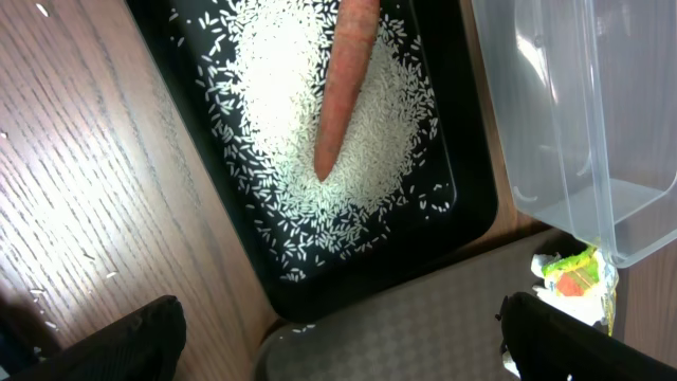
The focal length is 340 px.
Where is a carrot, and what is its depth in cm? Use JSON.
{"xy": [355, 30], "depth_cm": 21.5}
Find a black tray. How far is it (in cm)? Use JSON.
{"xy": [407, 255], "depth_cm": 28.7}
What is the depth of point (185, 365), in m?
0.268
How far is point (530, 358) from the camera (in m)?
0.083
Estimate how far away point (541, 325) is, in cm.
7.8
